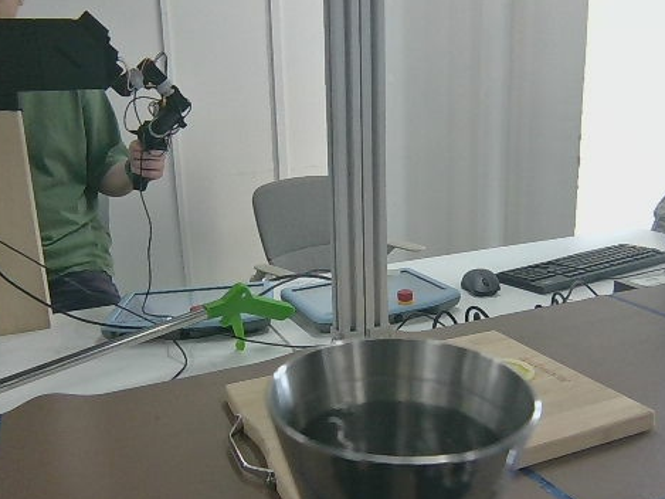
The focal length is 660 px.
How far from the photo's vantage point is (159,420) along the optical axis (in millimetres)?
632

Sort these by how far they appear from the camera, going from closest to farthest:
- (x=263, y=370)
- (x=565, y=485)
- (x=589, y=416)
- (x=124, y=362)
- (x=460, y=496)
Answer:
(x=460, y=496) → (x=565, y=485) → (x=589, y=416) → (x=263, y=370) → (x=124, y=362)

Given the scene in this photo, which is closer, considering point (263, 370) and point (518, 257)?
point (263, 370)

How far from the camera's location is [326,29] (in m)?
0.71

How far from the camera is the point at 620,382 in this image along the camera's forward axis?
0.67 meters

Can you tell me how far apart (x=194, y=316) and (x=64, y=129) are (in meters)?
0.80

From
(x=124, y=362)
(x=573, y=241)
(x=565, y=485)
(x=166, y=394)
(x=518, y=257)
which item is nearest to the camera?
(x=565, y=485)

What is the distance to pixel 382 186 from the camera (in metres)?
0.75

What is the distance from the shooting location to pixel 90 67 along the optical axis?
3.944ft

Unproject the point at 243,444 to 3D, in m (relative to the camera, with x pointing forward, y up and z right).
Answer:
(0.570, -0.170, -0.078)

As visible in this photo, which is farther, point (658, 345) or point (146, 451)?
point (658, 345)

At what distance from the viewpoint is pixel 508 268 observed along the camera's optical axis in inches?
60.04

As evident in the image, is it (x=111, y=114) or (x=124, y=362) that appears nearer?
(x=124, y=362)

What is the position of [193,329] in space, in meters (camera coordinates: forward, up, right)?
(1.133, -0.138, -0.239)

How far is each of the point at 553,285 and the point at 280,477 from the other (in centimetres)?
96.7

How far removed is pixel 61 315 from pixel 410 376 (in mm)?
1275

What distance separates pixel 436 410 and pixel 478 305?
112.3 centimetres

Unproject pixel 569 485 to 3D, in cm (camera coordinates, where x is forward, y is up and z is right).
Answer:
(49.7, -18.1, 18.1)

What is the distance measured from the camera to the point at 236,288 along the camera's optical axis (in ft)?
3.41

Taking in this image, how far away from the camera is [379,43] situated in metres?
0.72

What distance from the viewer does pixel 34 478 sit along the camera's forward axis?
1.774 feet

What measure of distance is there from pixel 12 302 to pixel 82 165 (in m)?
0.52

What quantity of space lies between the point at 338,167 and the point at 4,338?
794mm
